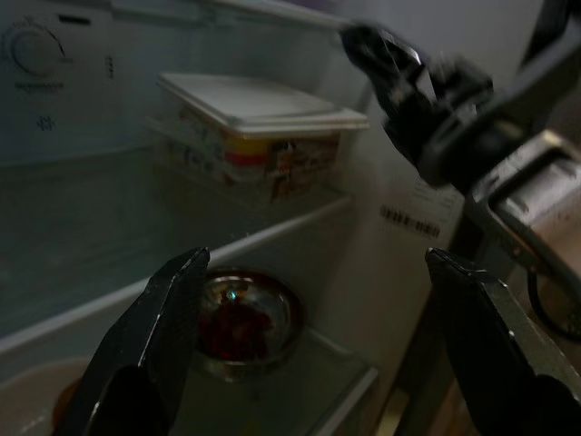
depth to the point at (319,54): 0.450 m
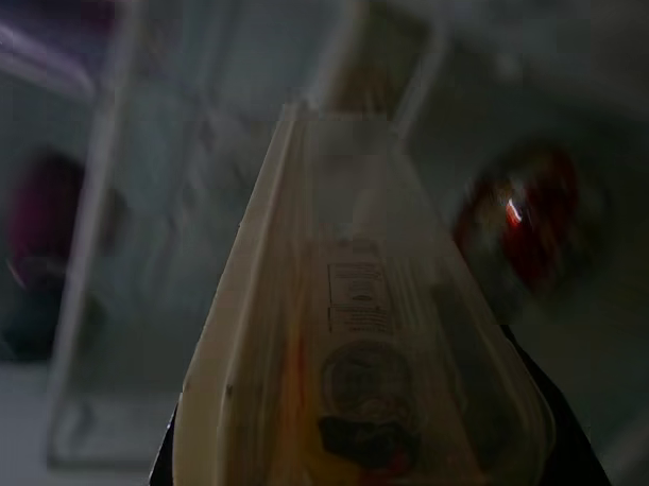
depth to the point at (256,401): 0.065 m
